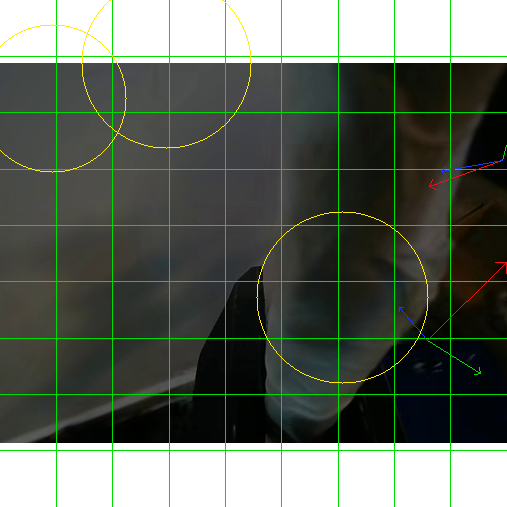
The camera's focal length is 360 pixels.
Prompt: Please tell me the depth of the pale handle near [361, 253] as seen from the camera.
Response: About 5.3 cm

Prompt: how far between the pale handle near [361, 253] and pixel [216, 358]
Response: About 3.6 cm

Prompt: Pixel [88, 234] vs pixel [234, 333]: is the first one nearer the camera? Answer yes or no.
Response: No

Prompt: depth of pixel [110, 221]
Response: About 28.9 cm

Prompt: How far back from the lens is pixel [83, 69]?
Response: About 19.7 cm

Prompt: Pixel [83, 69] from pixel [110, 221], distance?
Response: About 12.1 cm

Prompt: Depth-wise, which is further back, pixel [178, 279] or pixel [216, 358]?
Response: Pixel [178, 279]

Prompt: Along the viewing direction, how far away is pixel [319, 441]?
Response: About 6.6 cm

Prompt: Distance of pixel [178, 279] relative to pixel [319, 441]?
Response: About 32.9 cm

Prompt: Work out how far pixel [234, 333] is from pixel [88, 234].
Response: About 25.3 cm

